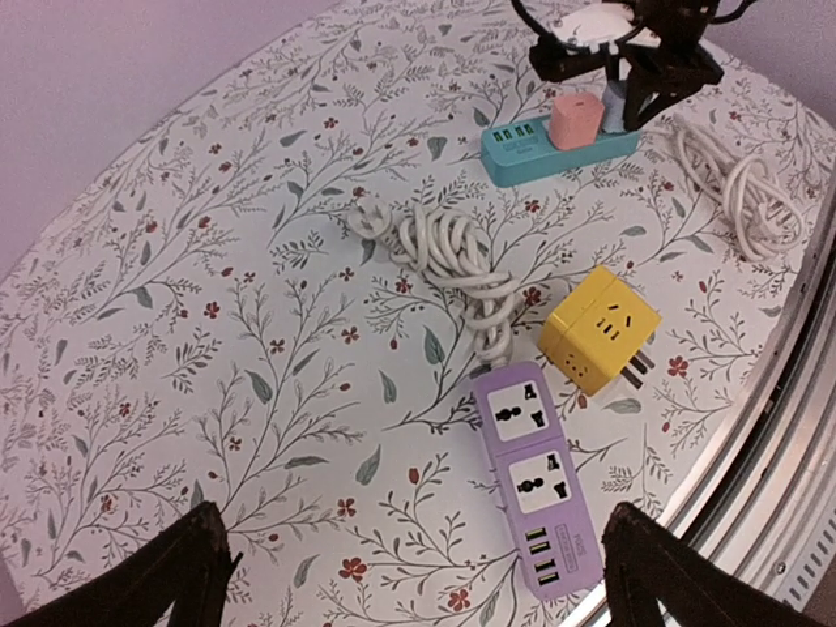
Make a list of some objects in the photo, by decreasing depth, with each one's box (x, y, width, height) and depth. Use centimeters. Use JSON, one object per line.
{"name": "teal power strip", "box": [481, 115, 159, 73], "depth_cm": 36.8}
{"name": "pink plug adapter", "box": [549, 93, 56, 57], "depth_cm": 33.5}
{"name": "white coiled cable", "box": [347, 201, 173, 166], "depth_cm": 32.8}
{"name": "white coiled cable", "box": [673, 115, 132, 148], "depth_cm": 28.7}
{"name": "yellow plug adapter", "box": [538, 266, 123, 130], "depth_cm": 26.6}
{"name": "purple power strip", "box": [474, 362, 129, 239], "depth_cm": 25.0}

